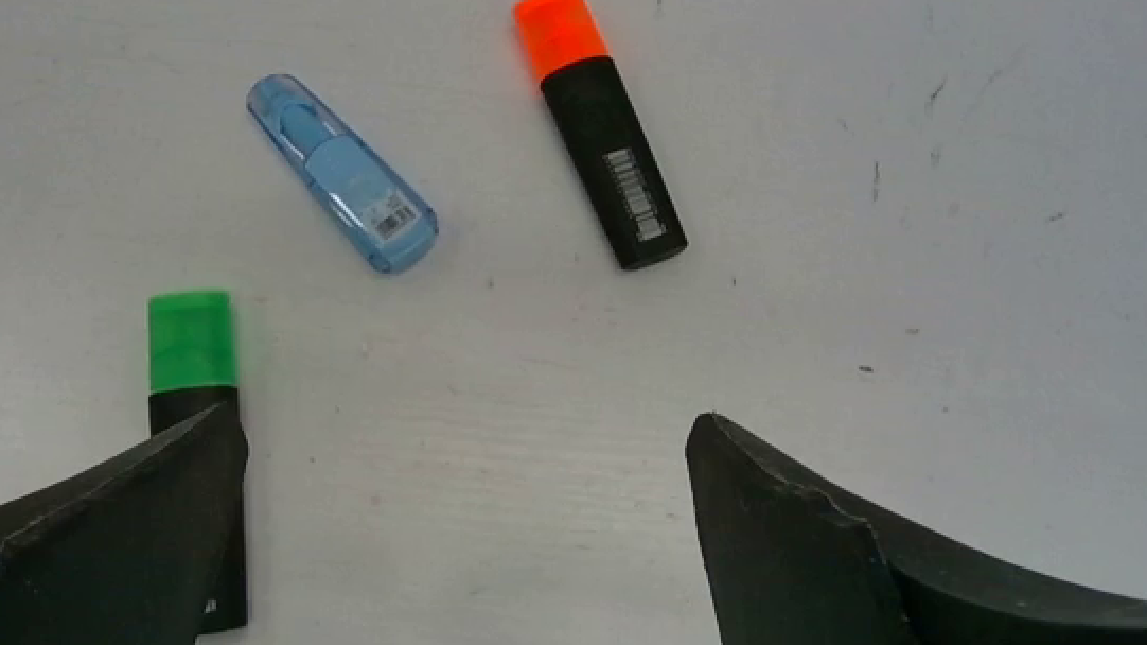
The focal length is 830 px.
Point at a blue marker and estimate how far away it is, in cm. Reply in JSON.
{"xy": [378, 211], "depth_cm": 27.2}
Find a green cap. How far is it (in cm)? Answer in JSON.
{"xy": [189, 323], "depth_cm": 26.0}
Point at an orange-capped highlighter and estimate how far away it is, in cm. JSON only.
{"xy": [586, 94], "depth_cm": 28.2}
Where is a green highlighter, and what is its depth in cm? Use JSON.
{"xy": [193, 365], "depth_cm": 25.5}
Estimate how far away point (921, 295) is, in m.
0.28
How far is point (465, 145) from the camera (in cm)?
29.3
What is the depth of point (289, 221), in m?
0.28
